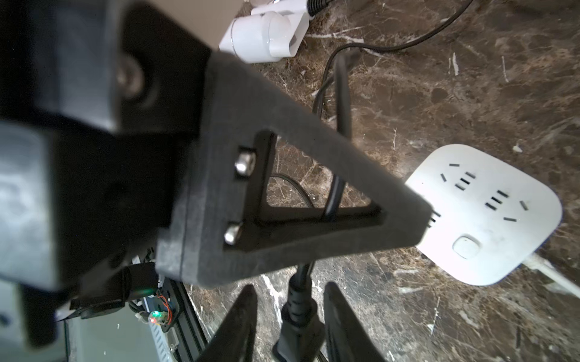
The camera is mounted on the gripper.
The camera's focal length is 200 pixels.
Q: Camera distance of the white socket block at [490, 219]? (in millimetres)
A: 169 millimetres
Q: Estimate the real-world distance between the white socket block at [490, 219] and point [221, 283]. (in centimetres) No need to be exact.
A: 22 centimetres
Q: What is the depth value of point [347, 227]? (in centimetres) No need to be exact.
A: 7 centimetres
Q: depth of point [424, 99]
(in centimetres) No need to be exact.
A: 24 centimetres
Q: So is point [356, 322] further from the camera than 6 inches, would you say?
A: No
